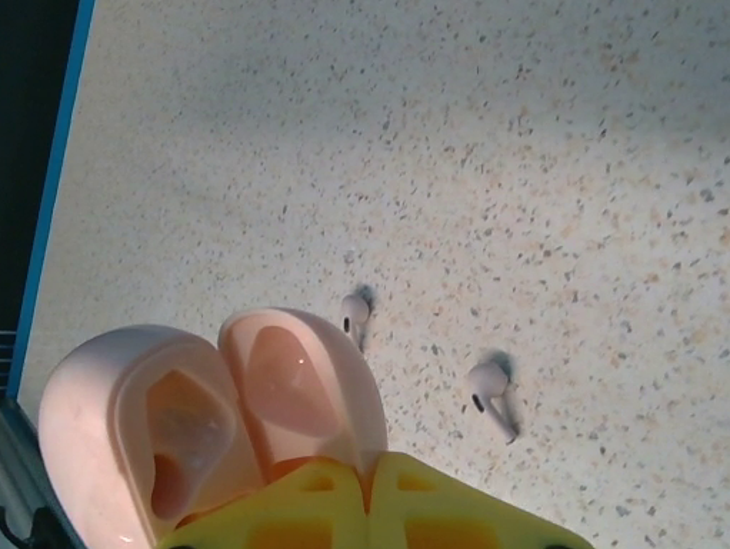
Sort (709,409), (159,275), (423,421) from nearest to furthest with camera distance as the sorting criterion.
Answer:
1. (709,409)
2. (423,421)
3. (159,275)

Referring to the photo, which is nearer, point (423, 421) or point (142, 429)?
point (142, 429)

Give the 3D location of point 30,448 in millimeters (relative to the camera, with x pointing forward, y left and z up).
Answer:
(595, 362, -188)

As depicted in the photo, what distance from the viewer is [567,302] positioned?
0.714ft

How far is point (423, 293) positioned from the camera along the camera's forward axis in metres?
0.265

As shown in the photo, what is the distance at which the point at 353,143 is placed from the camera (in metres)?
0.305

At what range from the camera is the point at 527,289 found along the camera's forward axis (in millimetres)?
230

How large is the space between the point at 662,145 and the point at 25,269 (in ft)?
2.324

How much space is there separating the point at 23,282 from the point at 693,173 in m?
0.723

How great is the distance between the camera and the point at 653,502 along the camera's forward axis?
191 mm

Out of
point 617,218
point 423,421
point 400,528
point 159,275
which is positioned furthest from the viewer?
point 159,275

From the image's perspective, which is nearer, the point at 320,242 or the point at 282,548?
the point at 282,548

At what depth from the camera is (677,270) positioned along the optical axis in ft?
0.633

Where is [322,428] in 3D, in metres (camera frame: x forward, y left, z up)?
(0.082, 0.006, -0.023)

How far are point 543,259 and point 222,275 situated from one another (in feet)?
0.743

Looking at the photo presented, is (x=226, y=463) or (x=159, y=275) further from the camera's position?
(x=159, y=275)

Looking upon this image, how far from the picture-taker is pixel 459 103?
0.261 meters

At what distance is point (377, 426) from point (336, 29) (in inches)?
11.46

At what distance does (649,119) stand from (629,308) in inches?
2.73

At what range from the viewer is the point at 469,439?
0.241m

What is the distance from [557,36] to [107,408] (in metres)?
0.228

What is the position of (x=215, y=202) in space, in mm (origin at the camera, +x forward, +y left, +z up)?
(391, 105, 50)

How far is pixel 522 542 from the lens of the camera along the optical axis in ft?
0.207
